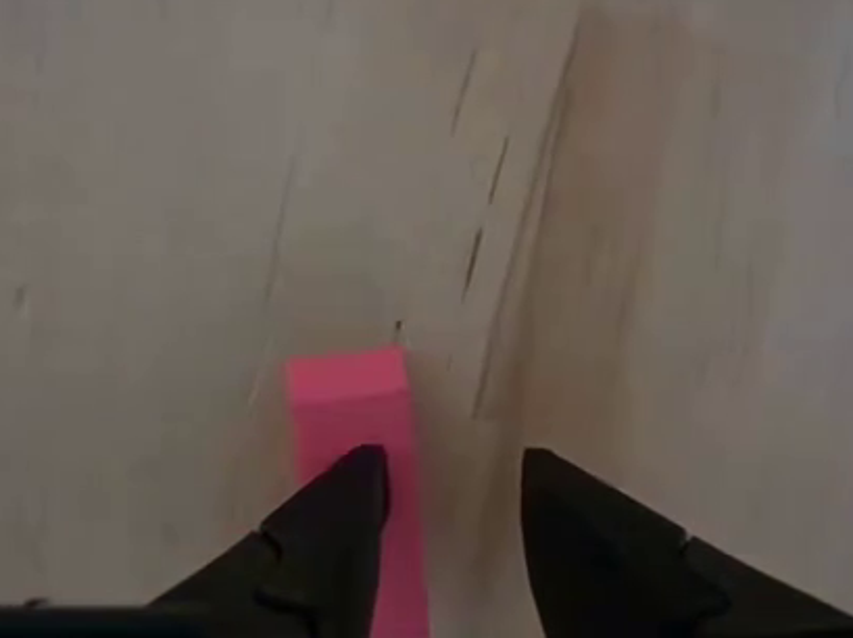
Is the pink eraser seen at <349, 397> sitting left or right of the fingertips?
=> left
